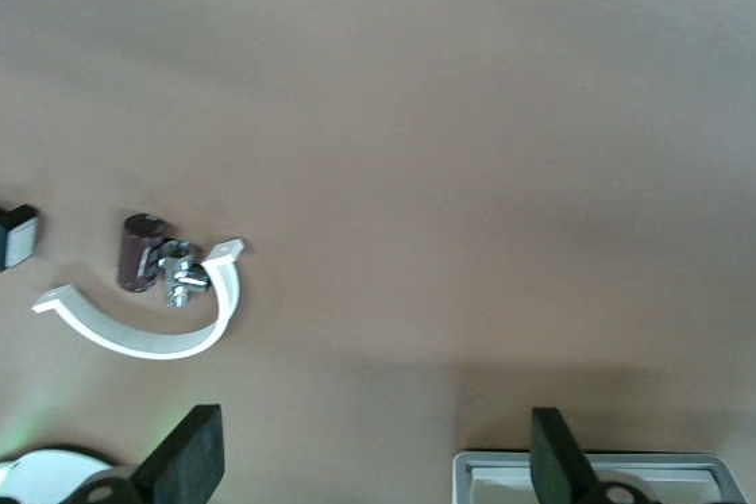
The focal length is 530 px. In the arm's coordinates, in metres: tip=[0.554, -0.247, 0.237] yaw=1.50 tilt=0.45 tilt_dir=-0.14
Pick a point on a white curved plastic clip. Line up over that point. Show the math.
White curved plastic clip: pixel (76, 310)
Going straight down, the gripper lands at: (402, 150)
Gap right in the image ≈ -0.291 m
Gap up in the image ≈ -0.144 m
Image right, in the arm's axes = (cos(yaw), sin(yaw)) = (cos(1.50), sin(1.50)) = (0.071, 0.997)
Image up, in the arm's axes = (-sin(yaw), cos(yaw)) = (-0.997, 0.071)
Move = gap right × image right + gap up × image up = -0.291 × (0.071, 0.997) + (-0.144) × (-0.997, 0.071) = (0.123, -0.300) m
Target = tip + move = (0.554, -0.247) + (0.123, -0.300) = (0.677, -0.547) m
Distance to move = √(0.123² + (-0.300)²) = 0.324 m
Already lined up (within 0.02 m)? 0.324 ≥ 0.02, so no
